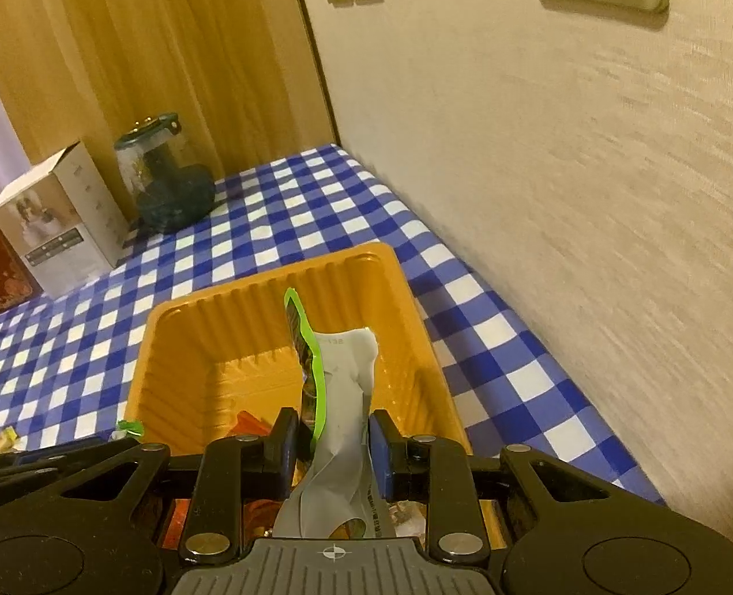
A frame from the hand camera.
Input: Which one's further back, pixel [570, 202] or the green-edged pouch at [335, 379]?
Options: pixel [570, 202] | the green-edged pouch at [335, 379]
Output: pixel [570, 202]
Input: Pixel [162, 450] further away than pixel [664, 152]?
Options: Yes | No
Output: No
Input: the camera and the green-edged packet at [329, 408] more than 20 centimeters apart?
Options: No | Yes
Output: No
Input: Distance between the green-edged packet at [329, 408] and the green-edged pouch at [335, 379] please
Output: 1 centimeter.
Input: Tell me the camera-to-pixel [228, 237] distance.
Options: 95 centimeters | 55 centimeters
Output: 55 centimeters
